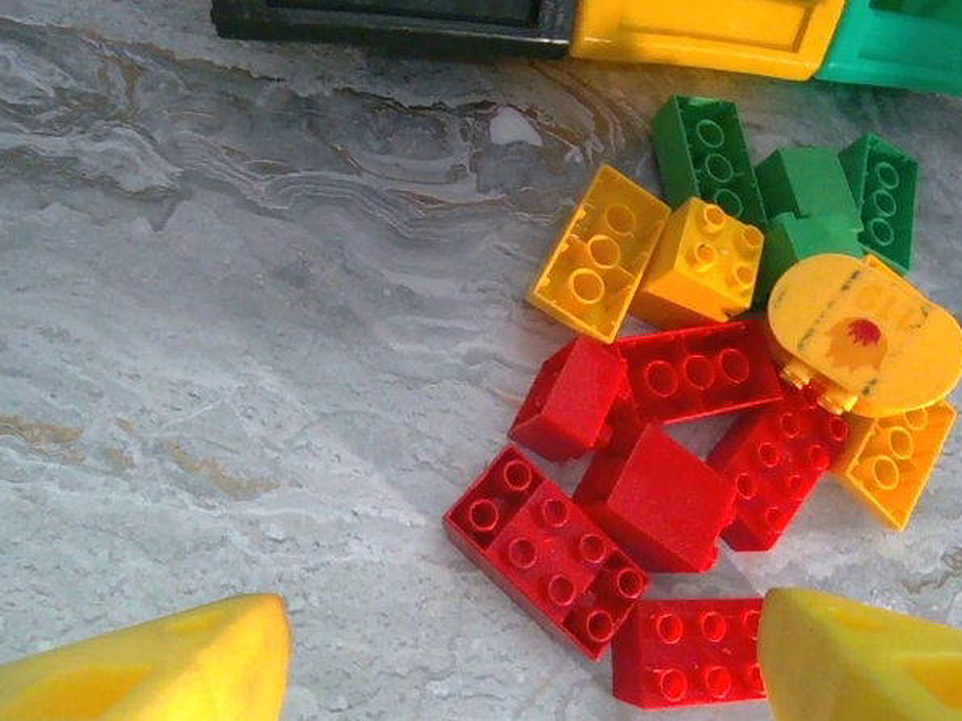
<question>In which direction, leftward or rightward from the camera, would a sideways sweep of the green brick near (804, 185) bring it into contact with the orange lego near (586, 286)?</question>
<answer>leftward</answer>
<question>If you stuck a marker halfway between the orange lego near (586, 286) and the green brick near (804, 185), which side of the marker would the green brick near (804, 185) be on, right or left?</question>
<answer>right</answer>
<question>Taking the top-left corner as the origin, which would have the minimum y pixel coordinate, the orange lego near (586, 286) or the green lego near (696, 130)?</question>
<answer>the green lego</answer>
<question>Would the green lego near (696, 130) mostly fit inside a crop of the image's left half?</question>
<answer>no</answer>
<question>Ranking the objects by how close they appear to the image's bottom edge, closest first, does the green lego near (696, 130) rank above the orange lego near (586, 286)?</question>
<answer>no</answer>
